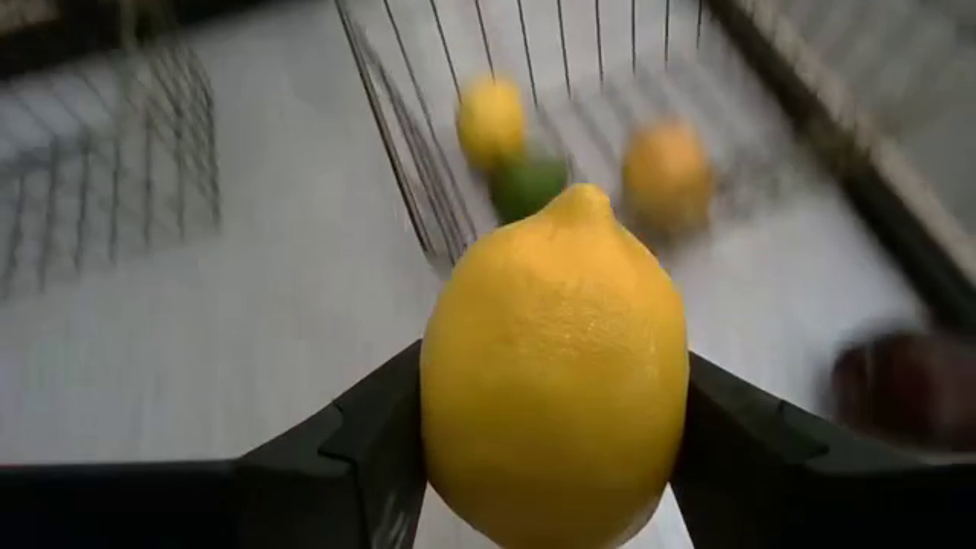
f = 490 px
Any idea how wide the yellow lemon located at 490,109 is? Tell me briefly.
roughly 0.047 m

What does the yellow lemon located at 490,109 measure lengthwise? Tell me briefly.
Roughly 0.067 m.

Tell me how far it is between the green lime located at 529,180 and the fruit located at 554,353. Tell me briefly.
Best guess: 0.249 m.

